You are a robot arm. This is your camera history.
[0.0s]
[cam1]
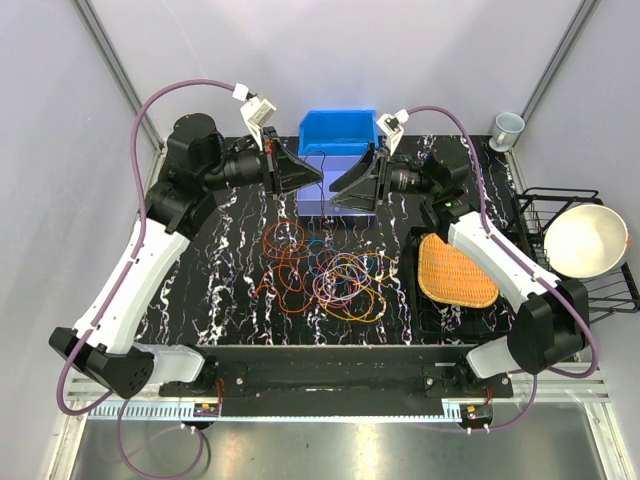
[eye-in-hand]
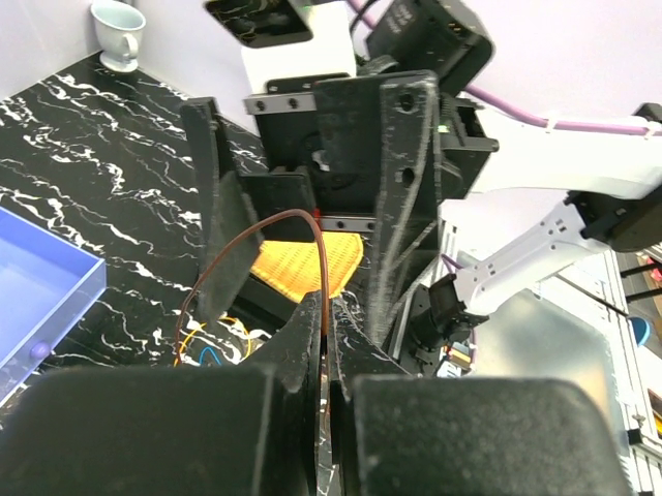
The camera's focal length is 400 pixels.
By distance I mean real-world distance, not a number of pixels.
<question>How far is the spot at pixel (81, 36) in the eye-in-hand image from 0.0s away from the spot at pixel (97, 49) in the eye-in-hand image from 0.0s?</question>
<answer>Straight line: 5.8cm.</answer>
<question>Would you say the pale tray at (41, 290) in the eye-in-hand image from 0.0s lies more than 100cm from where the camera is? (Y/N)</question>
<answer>N.</answer>
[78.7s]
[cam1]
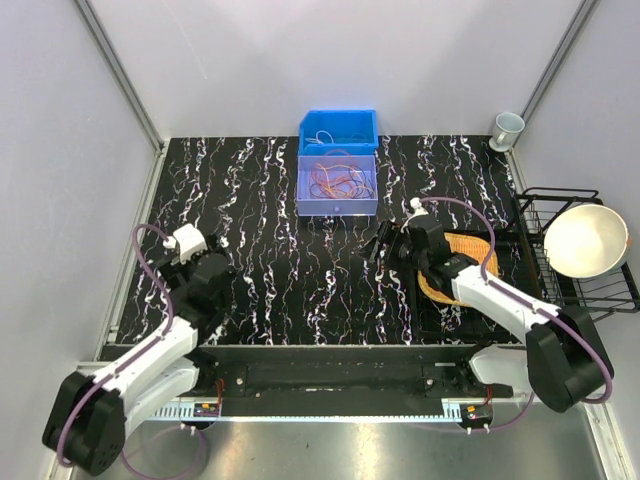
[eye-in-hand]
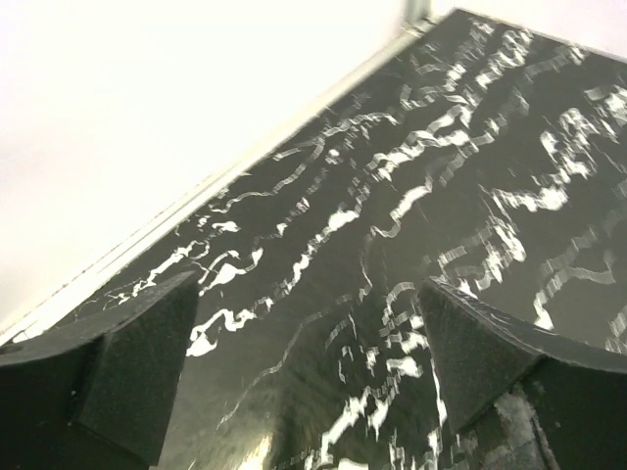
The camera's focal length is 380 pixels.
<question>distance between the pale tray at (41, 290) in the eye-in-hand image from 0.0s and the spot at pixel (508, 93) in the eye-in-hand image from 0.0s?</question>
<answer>The distance is about 76.2cm.</answer>
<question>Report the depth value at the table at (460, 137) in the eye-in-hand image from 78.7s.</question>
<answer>The camera is 39.4cm from the table at (460, 137) in the eye-in-hand image from 78.7s.</answer>
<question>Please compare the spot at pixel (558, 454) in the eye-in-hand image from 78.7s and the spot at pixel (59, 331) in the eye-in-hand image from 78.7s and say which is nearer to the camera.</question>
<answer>The spot at pixel (558, 454) in the eye-in-hand image from 78.7s is nearer.</answer>
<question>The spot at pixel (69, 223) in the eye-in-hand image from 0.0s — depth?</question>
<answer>I'd estimate 57.0cm.</answer>
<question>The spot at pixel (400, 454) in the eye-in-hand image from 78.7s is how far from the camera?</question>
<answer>It's about 23.6cm away.</answer>
